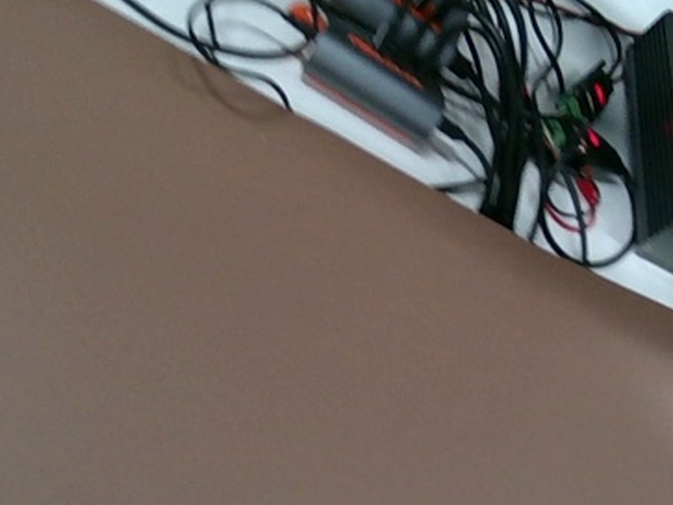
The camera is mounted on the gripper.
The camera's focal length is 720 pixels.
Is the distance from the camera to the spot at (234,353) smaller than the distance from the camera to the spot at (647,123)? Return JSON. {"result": true}
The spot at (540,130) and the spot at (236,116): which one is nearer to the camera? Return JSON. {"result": "spot at (236,116)"}
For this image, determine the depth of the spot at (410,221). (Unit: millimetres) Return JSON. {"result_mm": 443}
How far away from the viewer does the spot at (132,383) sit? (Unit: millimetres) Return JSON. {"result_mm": 320}
